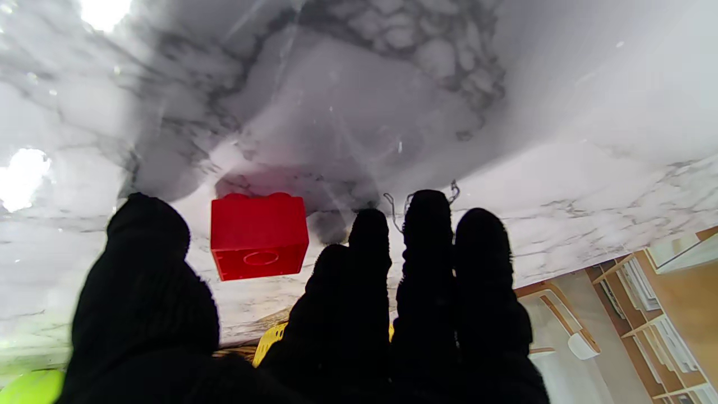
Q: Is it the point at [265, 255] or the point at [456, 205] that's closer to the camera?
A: point at [265, 255]
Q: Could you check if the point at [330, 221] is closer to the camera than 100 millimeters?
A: no
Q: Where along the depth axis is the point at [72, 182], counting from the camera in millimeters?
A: 91
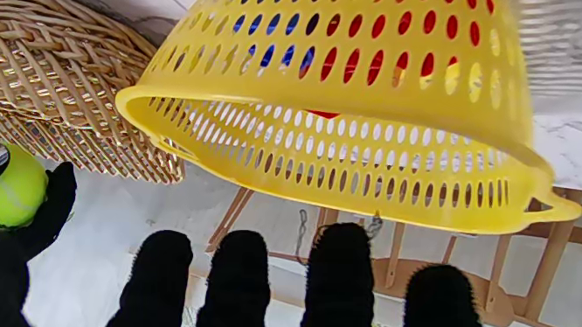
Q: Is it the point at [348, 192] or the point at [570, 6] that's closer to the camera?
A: point at [570, 6]
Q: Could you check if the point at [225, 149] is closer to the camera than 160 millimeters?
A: no
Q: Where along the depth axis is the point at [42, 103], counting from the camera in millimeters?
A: 230
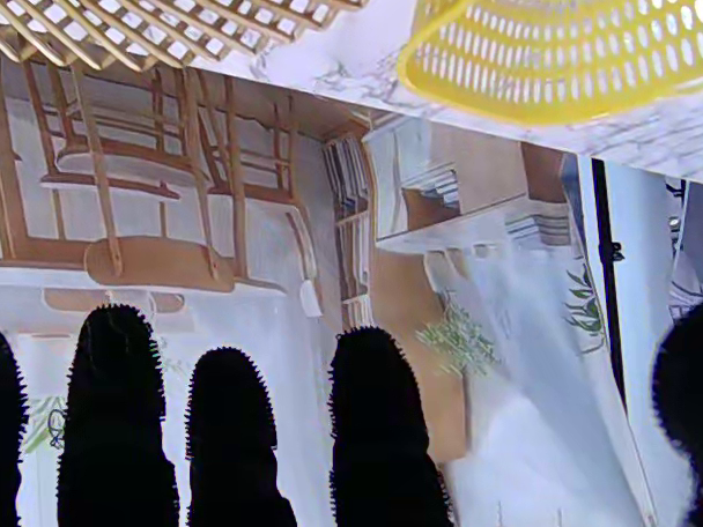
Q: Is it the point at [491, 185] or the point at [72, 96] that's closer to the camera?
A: point at [72, 96]
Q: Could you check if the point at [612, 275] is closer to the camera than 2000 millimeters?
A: yes
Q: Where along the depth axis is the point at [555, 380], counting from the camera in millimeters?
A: 1193
